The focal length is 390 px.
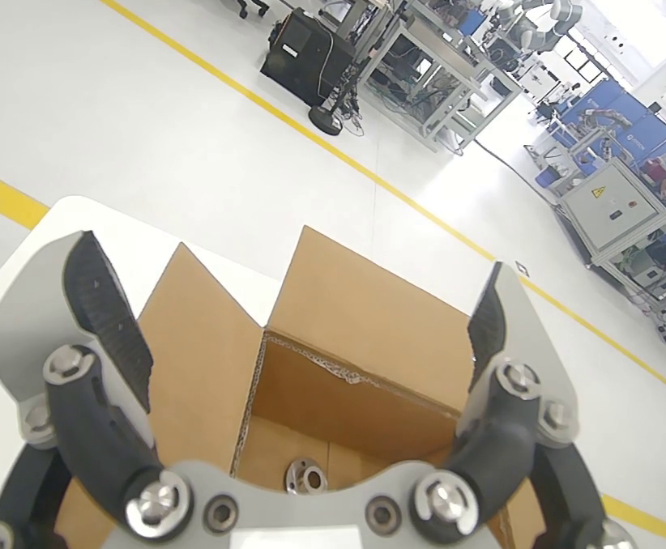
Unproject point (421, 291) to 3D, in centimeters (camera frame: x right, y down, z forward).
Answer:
(10.7, 2.1, 48.0)

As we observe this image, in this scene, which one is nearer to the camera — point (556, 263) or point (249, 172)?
point (249, 172)

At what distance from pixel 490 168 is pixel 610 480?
3.332 m

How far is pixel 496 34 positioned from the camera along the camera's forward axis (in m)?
3.891

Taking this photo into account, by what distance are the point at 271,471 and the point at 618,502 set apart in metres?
2.496

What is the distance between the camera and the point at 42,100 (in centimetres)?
140.4

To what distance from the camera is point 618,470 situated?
7.498 ft

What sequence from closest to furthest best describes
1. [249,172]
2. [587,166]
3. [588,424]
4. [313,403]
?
[313,403]
[249,172]
[588,424]
[587,166]

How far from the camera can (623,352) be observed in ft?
11.283

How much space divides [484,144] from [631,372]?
2973 millimetres

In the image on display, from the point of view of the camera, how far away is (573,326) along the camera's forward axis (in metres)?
3.116

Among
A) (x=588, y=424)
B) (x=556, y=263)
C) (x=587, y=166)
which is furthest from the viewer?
(x=587, y=166)

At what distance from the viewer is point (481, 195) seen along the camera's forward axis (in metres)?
3.726

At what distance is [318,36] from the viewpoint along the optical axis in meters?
2.385

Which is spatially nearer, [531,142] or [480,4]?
[480,4]

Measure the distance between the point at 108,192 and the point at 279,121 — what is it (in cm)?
128.2

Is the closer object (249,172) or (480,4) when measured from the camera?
(249,172)

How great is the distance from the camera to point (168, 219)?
4.818 feet

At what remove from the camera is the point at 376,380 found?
41.1 centimetres

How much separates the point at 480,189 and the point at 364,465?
145.52 inches

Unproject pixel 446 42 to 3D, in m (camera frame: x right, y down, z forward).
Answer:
(1.000, -2.038, 3.288)

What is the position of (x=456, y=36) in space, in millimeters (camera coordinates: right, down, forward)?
(1171, -2245, 3517)

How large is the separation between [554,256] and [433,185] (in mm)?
1640
